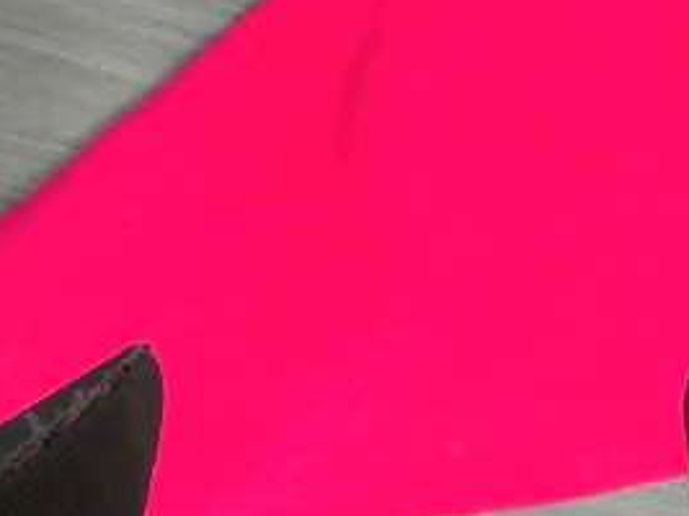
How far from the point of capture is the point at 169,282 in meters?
0.291

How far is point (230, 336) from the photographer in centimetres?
29.9

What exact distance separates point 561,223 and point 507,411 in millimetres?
64

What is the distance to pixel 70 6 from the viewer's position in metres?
0.269

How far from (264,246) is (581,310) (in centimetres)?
10.7

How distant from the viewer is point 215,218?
29.0 centimetres

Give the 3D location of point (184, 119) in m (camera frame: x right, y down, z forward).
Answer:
(-0.043, -0.038, 0.282)

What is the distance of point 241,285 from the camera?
0.296 m

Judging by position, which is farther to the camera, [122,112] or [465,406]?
[465,406]

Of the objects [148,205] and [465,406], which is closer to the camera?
[148,205]

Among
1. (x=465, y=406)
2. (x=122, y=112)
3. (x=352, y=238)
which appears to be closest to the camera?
(x=122, y=112)

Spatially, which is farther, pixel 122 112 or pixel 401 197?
pixel 401 197

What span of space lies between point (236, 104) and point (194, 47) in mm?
19

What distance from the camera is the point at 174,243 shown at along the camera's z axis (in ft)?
0.949

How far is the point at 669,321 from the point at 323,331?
4.71 inches

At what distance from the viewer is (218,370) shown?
30.0 cm

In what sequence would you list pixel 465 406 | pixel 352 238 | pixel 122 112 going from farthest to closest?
pixel 465 406 → pixel 352 238 → pixel 122 112

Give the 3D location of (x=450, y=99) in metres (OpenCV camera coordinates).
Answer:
(0.032, -0.047, 0.299)

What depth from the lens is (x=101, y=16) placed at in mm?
271

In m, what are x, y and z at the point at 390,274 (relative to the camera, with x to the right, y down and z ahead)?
(0.015, 0.005, 0.307)

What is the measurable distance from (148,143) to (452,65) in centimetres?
9.0

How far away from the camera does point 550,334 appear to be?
325 mm

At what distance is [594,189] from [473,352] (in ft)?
0.212
